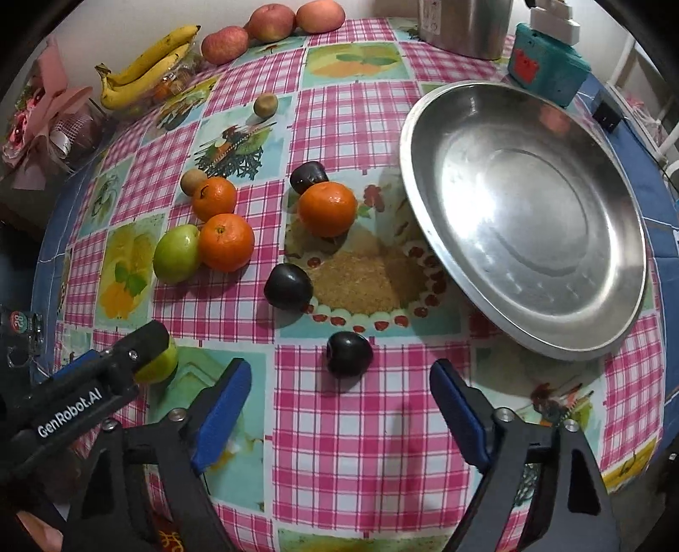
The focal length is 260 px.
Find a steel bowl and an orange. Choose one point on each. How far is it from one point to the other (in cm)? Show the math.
Steel bowl: at (522, 206), depth: about 15.3 cm
Orange: at (326, 209), depth: about 14.4 cm
Difference across the image: about 14.6 cm
Depth difference = 15.3 - 14.4 = 0.9 cm
Total distance = sqrt(difference across the image^2 + depth difference^2) = sqrt(14.6^2 + 0.9^2) = 14.6 cm
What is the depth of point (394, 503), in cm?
11.5
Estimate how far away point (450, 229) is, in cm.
15.4
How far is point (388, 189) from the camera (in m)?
0.171
